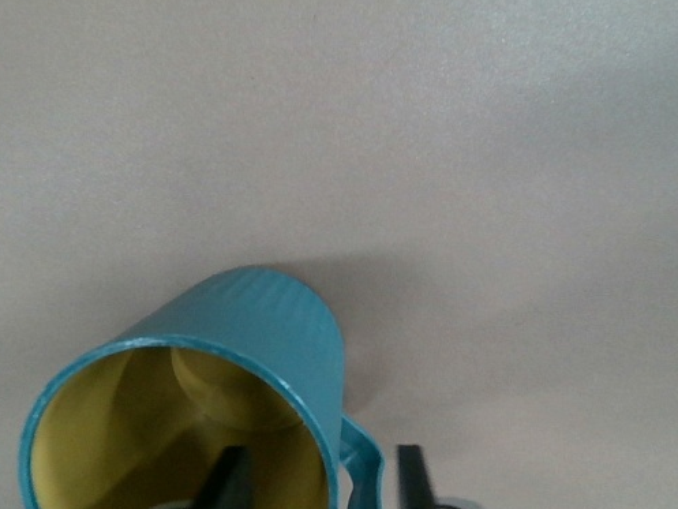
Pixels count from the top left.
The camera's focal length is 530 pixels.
Query: Find the difference in distance from the camera, point (354, 6) versus point (240, 487).
Result: 55 millimetres.
Query: Depth reading at the handle at (366, 494)?
Result: 178 millimetres.
Query: Can you estimate how far the handle at (366, 494) is from point (240, 487)?
Result: 53 millimetres.
Query: how far away is point (266, 262) from the camera in this shot
Result: 217 millimetres.
Query: how far away is point (484, 311) from the camera in this shot
Result: 216 millimetres.
Query: Estimate depth: point (666, 134).
Result: 199 millimetres.
Query: how far between point (484, 311) and point (354, 6)
Result: 129 millimetres.
Query: Give me the range from the camera to point (93, 190).
Result: 215 millimetres.
